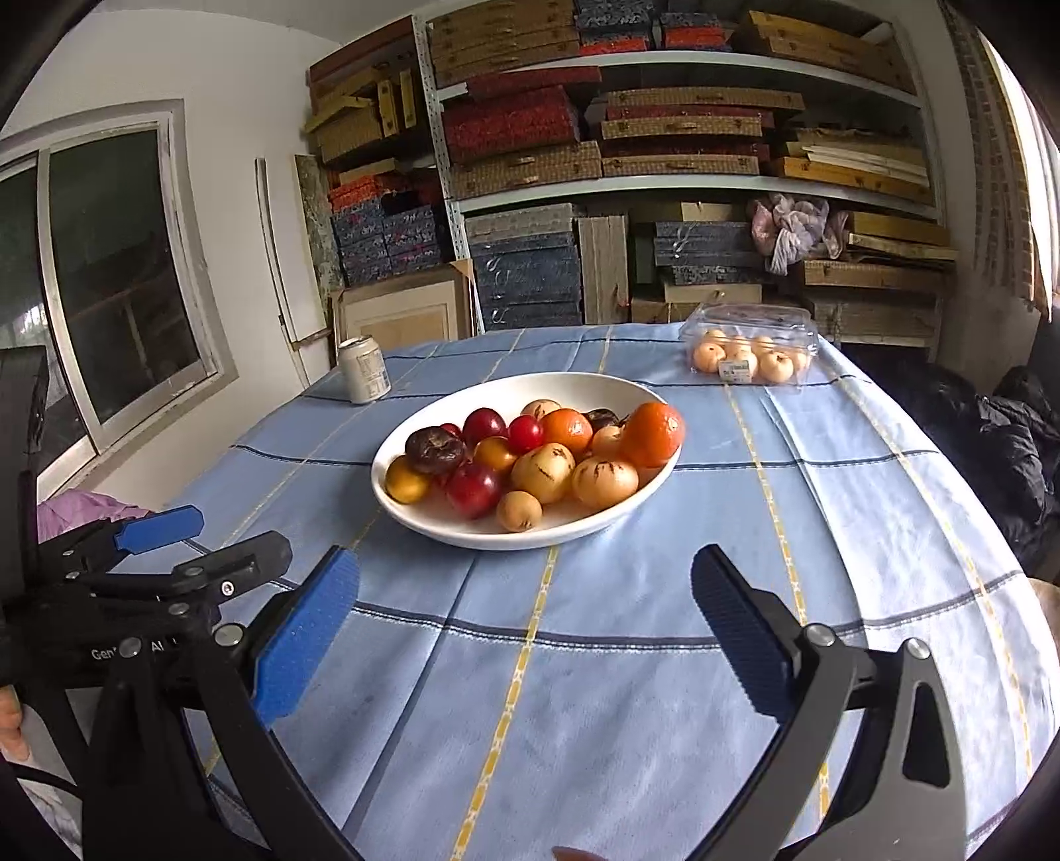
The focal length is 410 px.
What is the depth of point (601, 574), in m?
0.240
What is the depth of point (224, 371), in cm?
121.4
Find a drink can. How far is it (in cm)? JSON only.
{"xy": [362, 363], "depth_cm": 52.7}
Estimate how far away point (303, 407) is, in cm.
57.4
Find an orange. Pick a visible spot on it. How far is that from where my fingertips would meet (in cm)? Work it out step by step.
Where the fingertips would meet: at (527, 548), depth ≈ 12.9 cm
Orange: at (653, 434), depth ≈ 25.6 cm
Forward = object depth - fingertip depth = 25.6 - 12.9 = 12.7 cm
Right of the fingertips ≈ 8.3 cm
Down from the fingertips ≈ -3.7 cm
Total distance = √(forward² + right² + down²) = √(12.7² + 8.3² + (-3.7)²) = 15.6 cm
